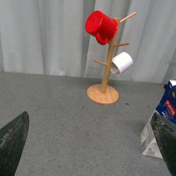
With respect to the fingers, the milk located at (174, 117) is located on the right.
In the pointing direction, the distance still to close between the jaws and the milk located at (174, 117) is 148 millimeters.
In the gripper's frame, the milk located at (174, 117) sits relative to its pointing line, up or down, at 128 millimeters down.
